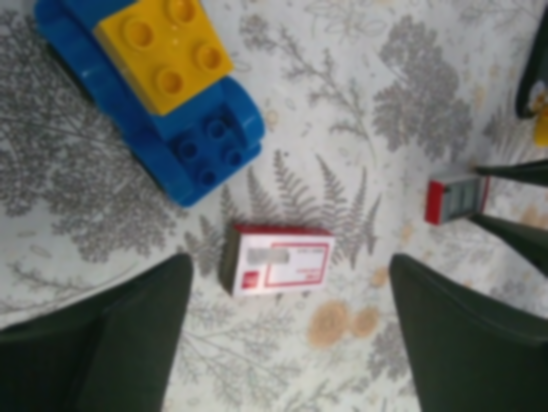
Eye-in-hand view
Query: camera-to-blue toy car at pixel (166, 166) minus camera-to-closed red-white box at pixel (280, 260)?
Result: -2.4 in
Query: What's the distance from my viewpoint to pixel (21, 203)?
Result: 6.3 in
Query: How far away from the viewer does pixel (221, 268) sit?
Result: 8.5 in
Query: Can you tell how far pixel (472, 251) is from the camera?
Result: 14.1 in
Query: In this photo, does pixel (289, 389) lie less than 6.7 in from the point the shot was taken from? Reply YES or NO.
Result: NO
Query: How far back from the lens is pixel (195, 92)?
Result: 5.1 in
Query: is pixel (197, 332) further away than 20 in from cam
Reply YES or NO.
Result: NO
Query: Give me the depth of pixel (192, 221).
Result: 7.9 in
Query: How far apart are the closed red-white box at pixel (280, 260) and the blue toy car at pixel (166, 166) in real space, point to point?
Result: 3.6 in
